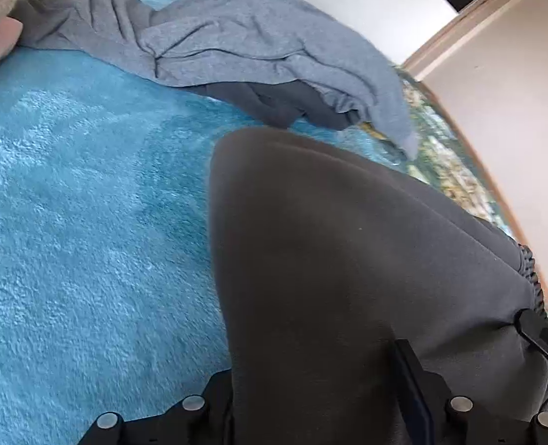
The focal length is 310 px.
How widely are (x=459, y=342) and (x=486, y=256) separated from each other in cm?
6.0

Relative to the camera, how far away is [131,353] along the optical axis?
0.126 m

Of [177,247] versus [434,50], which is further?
[434,50]

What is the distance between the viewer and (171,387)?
125mm

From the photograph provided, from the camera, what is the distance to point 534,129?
170.7cm

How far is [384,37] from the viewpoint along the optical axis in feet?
5.091

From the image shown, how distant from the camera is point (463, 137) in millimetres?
1211

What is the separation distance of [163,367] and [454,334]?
0.145m

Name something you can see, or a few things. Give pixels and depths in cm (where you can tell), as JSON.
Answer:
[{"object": "light grey sweatshirt", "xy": [240, 45], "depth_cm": 26.8}, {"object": "dark grey trousers", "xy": [349, 292], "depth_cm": 11.4}, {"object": "blue carpet", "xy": [47, 263]}]

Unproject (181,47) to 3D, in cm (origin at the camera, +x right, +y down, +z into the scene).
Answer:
(-9.6, -17.3, 25.6)

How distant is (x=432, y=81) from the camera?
279.4 centimetres

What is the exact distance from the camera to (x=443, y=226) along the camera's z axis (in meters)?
0.147

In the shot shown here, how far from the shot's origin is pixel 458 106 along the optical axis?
2443 mm

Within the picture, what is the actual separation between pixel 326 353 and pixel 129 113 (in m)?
0.223

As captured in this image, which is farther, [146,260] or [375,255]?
[146,260]

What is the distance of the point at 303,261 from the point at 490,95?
3061 millimetres

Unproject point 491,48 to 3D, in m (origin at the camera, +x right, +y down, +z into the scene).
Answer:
(2.073, -1.906, 2.154)

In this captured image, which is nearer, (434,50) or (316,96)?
(316,96)
